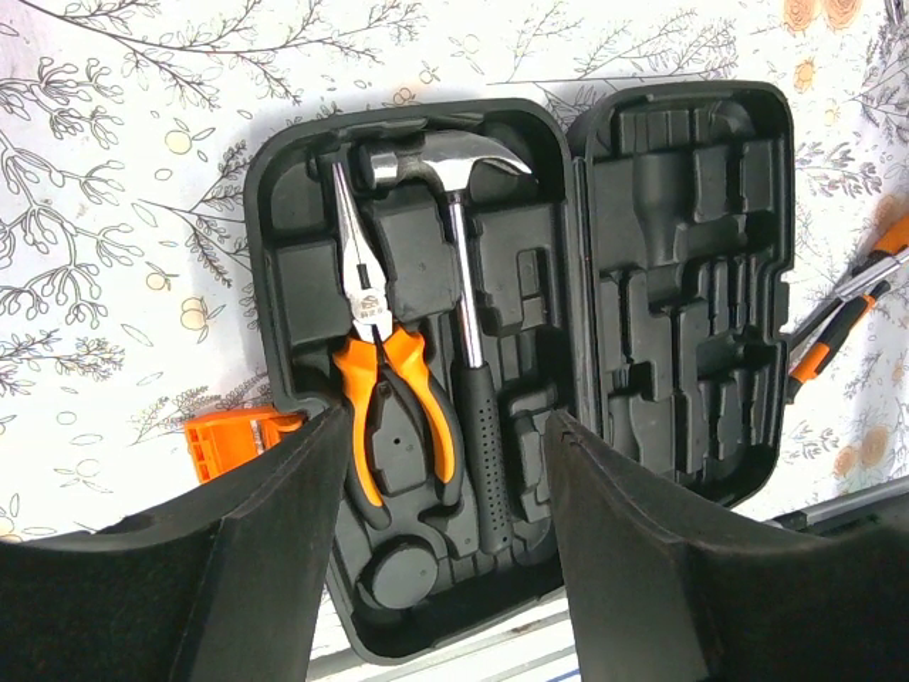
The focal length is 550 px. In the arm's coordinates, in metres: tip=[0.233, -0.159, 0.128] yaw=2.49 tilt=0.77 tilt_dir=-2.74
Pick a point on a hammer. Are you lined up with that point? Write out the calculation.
Hammer: pixel (443, 157)
Going straight down, the gripper lands at: (350, 346)
Offset right in the picture ≈ 0.043 m
Offset up in the picture ≈ 0.077 m
Picture right, in the arm's axes = (cos(yaw), sin(yaw)) = (cos(2.49), sin(2.49)) = (-0.795, 0.606)
Picture up, in the arm's axes = (-sin(yaw), cos(yaw)) = (-0.606, -0.795)
Move = offset right × picture right + offset up × picture up = 0.043 × (-0.795, 0.606) + 0.077 × (-0.606, -0.795) = (-0.081, -0.035) m
Goal = tip + move = (0.233, -0.159) + (-0.081, -0.035) = (0.152, -0.194) m
Distance to move = √((-0.081)² + (-0.035)²) = 0.088 m
Lined up (within 0.02 m)? 0.088 ≥ 0.02, so no
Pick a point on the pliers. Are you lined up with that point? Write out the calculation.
Pliers: pixel (364, 283)
Going straight down, the gripper lands at: (350, 346)
Offset right in the picture ≈ 0.008 m
Offset up in the picture ≈ 0.026 m
Picture right, in the arm's axes = (cos(yaw), sin(yaw)) = (cos(2.49), sin(2.49)) = (-0.795, 0.606)
Picture up, in the arm's axes = (-sin(yaw), cos(yaw)) = (-0.606, -0.795)
Move = offset right × picture right + offset up × picture up = 0.008 × (-0.795, 0.606) + 0.026 × (-0.606, -0.795) = (-0.022, -0.016) m
Goal = tip + move = (0.233, -0.159) + (-0.022, -0.016) = (0.211, -0.175) m
Distance to move = √((-0.022)² + (-0.016)²) = 0.027 m
Lined up (within 0.02 m)? 0.027 ≥ 0.02, so no
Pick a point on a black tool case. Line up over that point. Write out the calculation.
Black tool case: pixel (629, 263)
Going straight down, the gripper lands at: (350, 346)
Offset right in the picture ≈ 0.155 m
Offset up in the picture ≈ 0.029 m
Picture right, in the arm's axes = (cos(yaw), sin(yaw)) = (cos(2.49), sin(2.49)) = (-0.795, 0.606)
Picture up, in the arm's axes = (-sin(yaw), cos(yaw)) = (-0.606, -0.795)
Move = offset right × picture right + offset up × picture up = 0.155 × (-0.795, 0.606) + 0.029 × (-0.606, -0.795) = (-0.141, 0.071) m
Goal = tip + move = (0.233, -0.159) + (-0.141, 0.071) = (0.092, -0.088) m
Distance to move = √((-0.141)² + 0.071²) = 0.158 m
Lined up already (within 0.02 m)? 0.158 ≥ 0.02, so no
